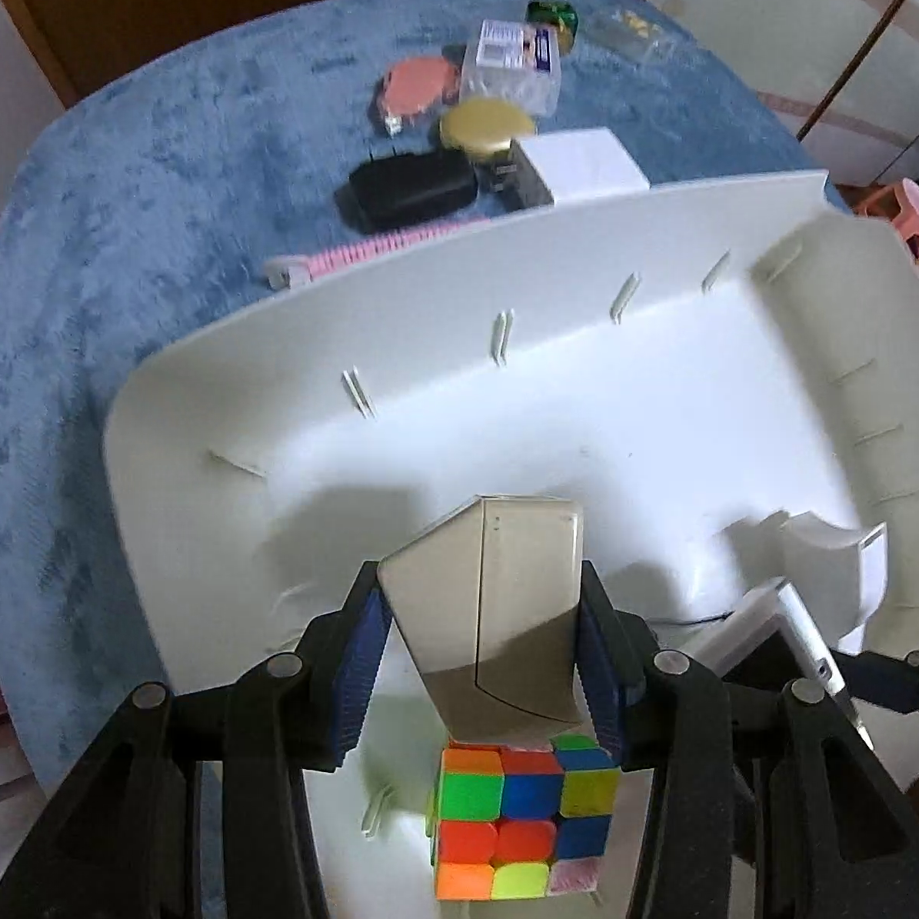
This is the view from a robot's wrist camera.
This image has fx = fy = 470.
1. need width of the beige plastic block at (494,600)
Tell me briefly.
3.7 cm or so.
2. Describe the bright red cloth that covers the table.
The table's covering isn't red; it is a mottled blue.
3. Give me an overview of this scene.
A black gripper holds a beige, angular object over a large white plastic tub on a blue surface. Other items are inside the tub, including a multicolored puzzle cube and some white objects. Beyond the tub's far edge are several small things, such as a black object, a white box and a clear container with a label.
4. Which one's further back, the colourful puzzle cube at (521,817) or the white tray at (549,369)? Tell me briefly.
The white tray is further.
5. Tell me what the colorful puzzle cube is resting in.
The colorful puzzle cube is in the large white tub.
